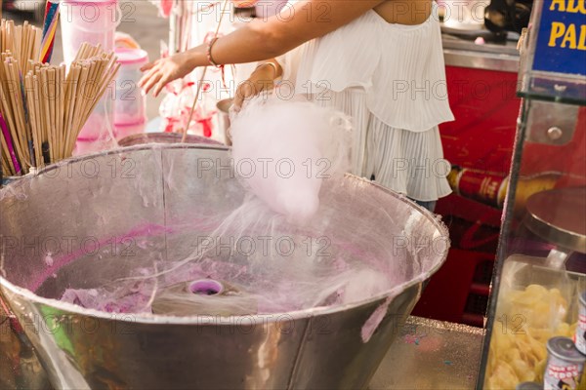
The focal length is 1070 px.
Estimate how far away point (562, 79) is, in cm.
159.3
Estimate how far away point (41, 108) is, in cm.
208.5
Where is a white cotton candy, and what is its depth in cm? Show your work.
Position in the image: (289, 153)
Endpoints: (259, 98), (318, 207)
Size in the image = √((318 - 259)² + (207 - 98)²) = 124 px
Actual size ≈ 23.0 cm
Depth = focal length × actual size / size in the image = 1070 × 23.0 / 124 = 198.5 cm
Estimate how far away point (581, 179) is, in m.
1.711
